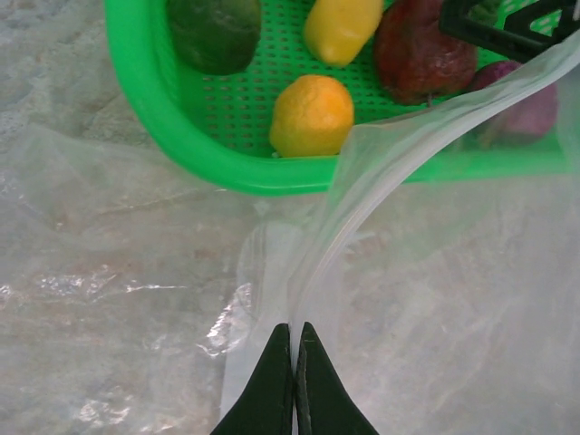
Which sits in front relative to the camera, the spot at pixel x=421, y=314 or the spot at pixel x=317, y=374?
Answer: The spot at pixel x=317, y=374.
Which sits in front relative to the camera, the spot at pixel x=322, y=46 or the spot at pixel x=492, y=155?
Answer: The spot at pixel x=492, y=155.
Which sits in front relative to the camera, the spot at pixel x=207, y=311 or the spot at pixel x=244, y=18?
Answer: The spot at pixel x=244, y=18.
